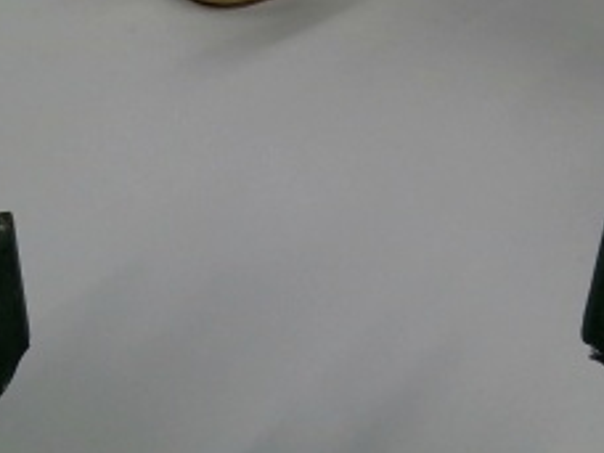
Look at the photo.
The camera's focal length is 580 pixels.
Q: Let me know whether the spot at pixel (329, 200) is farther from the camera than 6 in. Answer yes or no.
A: Yes.
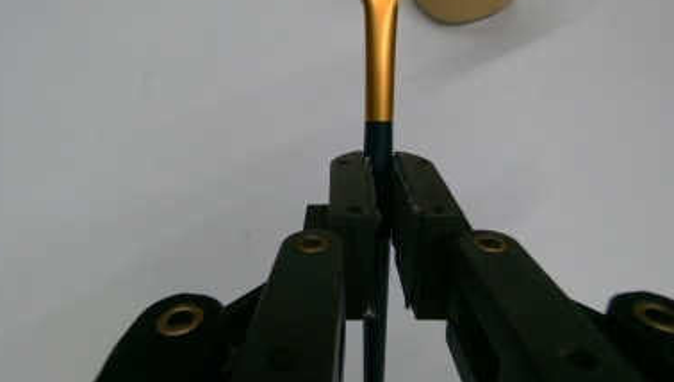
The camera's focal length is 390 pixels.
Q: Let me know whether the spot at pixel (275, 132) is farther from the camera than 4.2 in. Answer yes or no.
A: Yes.
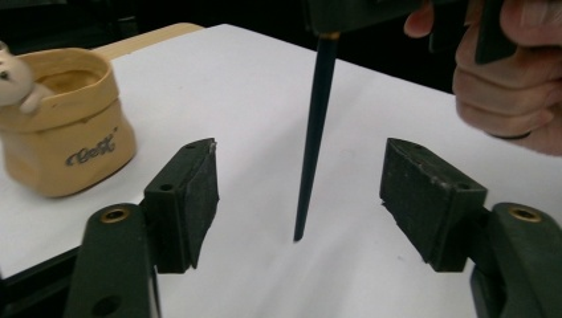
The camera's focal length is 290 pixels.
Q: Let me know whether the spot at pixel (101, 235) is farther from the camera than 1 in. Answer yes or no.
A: Yes.
